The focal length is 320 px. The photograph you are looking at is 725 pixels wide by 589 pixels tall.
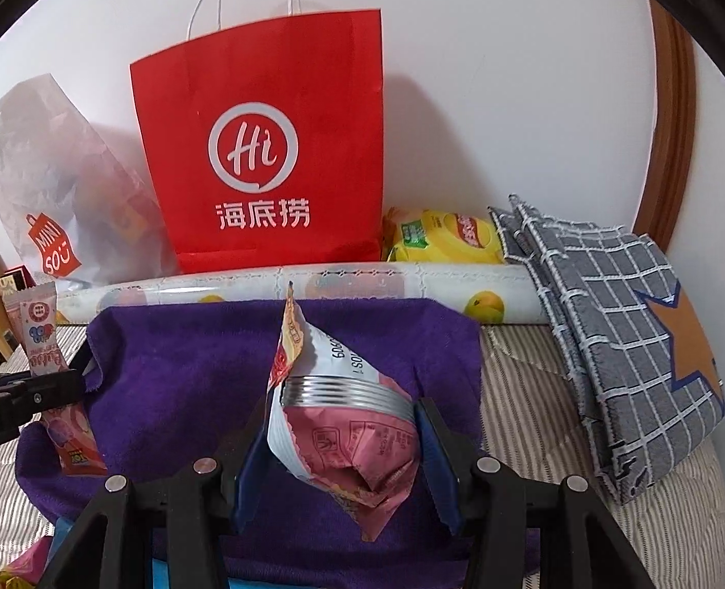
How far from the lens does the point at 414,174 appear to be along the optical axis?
0.379 m

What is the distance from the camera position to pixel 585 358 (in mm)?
194

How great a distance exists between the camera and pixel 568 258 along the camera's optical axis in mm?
245

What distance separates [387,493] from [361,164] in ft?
0.778

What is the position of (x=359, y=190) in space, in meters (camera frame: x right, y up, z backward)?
(-0.002, 0.090, -0.264)

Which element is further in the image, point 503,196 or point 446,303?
point 503,196

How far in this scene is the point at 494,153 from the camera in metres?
0.357

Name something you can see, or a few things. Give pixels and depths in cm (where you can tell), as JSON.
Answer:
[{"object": "folded grey check cloth", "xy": [623, 337]}, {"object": "puffy pink-and-white snack bag", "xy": [351, 425], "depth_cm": 8.7}]

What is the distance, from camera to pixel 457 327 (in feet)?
0.796

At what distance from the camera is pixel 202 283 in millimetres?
264

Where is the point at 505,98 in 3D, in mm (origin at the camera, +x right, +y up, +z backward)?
(182, 251, -312)

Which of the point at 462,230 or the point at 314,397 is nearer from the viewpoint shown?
the point at 314,397

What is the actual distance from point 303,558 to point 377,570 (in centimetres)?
5.1

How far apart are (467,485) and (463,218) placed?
13.83 inches

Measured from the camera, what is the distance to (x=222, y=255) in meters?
0.308

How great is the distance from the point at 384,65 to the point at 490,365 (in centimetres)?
34.3

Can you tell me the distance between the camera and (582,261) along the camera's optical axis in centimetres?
28.7

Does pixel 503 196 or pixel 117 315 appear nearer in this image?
pixel 117 315
